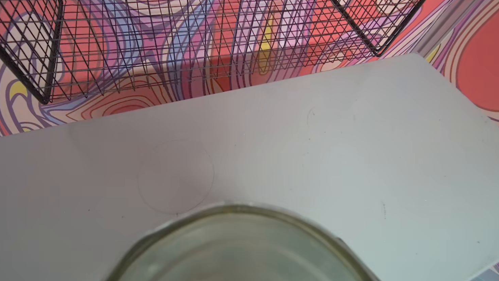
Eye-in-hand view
Question: Is the can within a radius of 3.1 centimetres around the gripper fingertips?
Answer: yep

